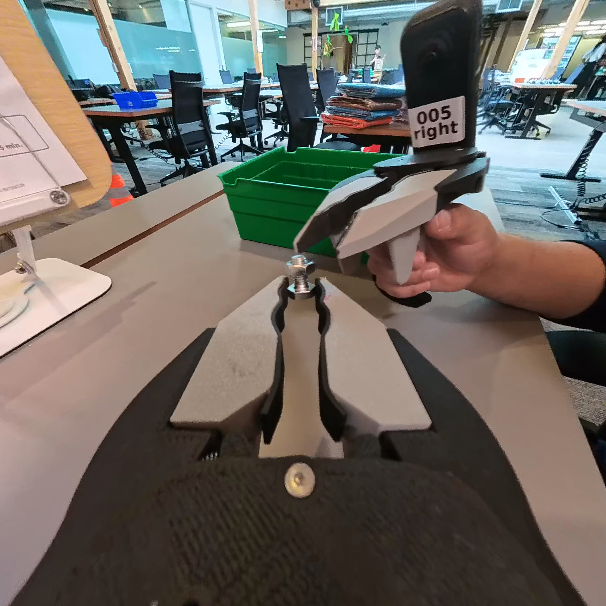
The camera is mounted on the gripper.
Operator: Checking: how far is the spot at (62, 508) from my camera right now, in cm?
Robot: 16.5 cm
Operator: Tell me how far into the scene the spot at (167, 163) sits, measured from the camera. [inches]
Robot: 147.4 in
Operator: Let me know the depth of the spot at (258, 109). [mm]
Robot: 3527 mm
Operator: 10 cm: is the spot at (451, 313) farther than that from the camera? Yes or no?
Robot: yes
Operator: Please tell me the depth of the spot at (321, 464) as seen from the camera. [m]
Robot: 0.052 m
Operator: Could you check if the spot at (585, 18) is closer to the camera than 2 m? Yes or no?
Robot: no
